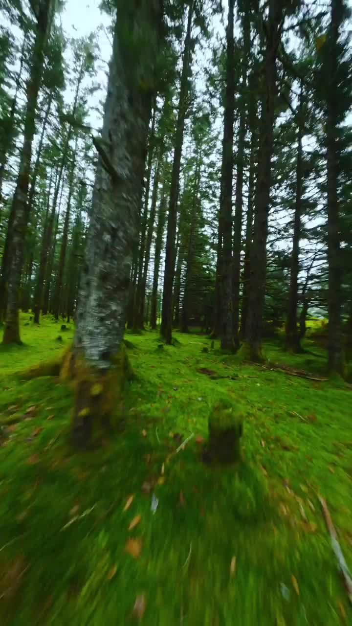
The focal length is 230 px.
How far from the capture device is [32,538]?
1.36 metres

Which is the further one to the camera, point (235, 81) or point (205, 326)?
point (205, 326)

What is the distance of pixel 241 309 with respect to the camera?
1423 cm

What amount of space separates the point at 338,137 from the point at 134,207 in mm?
7293

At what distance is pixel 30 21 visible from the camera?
525cm

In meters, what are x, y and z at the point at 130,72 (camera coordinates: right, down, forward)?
(-0.43, -2.25, 2.16)

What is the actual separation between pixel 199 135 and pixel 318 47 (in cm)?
602

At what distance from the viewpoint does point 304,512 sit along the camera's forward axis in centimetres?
167

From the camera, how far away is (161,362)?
19.3ft

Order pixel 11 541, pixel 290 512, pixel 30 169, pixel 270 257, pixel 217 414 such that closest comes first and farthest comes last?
pixel 11 541
pixel 290 512
pixel 217 414
pixel 30 169
pixel 270 257

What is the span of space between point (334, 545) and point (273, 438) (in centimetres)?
120

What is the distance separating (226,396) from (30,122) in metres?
7.53

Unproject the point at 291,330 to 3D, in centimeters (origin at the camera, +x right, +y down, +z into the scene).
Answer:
(549, 83, 1102)

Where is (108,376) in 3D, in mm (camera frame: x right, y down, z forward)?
(-625, 589, 2133)

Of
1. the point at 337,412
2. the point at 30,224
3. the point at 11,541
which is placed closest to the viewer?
the point at 11,541

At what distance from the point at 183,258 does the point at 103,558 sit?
22054 millimetres

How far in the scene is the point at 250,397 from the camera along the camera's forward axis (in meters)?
3.94

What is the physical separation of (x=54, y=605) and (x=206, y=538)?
0.83m

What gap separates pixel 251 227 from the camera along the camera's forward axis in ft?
45.8

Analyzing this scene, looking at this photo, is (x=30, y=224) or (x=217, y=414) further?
(x=30, y=224)

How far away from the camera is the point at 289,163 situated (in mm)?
10914

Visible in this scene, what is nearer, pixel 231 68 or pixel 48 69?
pixel 48 69

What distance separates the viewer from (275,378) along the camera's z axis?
529 cm
